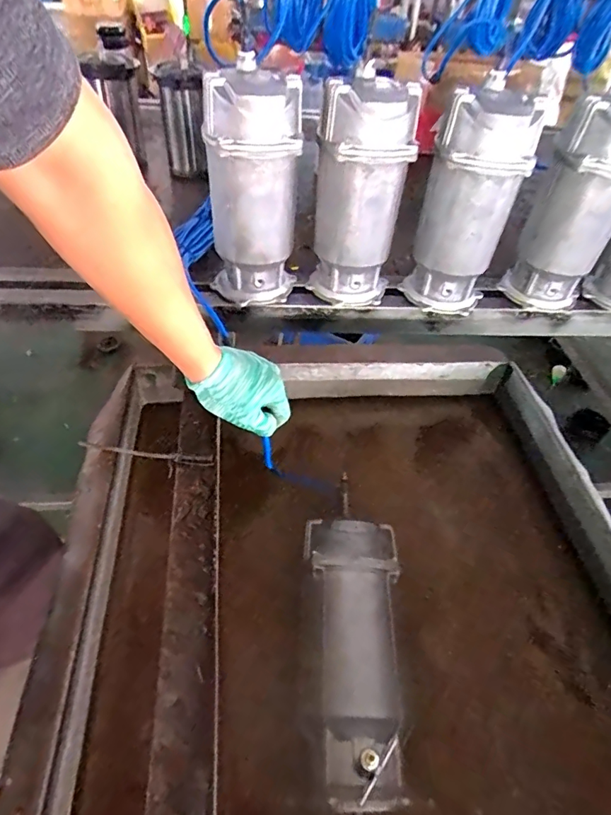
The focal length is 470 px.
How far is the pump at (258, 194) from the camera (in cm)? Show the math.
Edges: (252, 51), (252, 305)
True span ≈ 36.8 cm
Span in the image = 305 − 51 = 254 px
Distance from the camera = focal length × true span ÷ span in the image = 470 × 36.8 ÷ 254 = 68.1 cm
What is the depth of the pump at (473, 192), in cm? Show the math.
Edges: (501, 70), (443, 312)
True span ≈ 36.5 cm
Span in the image = √((501 − 443)² + (312 − 70)²) = 249 px
Distance from the camera = focal length × true span ÷ span in the image = 470 × 36.5 ÷ 249 = 68.9 cm
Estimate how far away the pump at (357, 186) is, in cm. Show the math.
Edges: (370, 64), (353, 307)
True span ≈ 36.1 cm
Span in the image = √((370 − 353)² + (307 − 64)²) = 244 px
Distance from the camera = focal length × true span ÷ span in the image = 470 × 36.1 ÷ 244 = 69.5 cm
